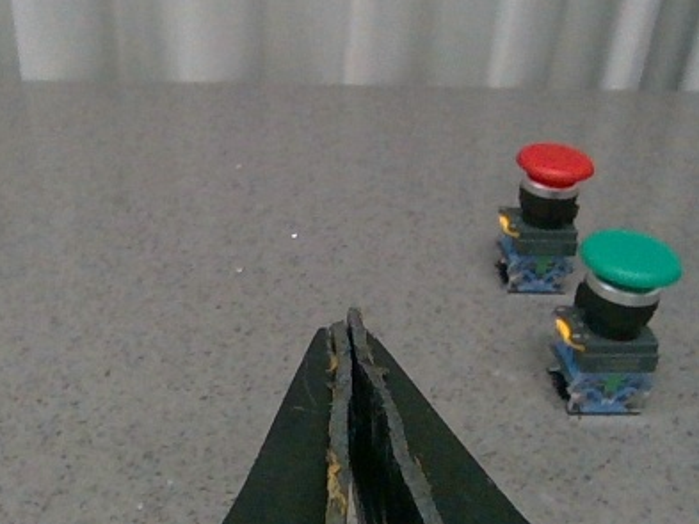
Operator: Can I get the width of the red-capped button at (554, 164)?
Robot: around 3.6 centimetres
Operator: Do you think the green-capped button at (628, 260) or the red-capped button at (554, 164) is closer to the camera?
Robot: the green-capped button
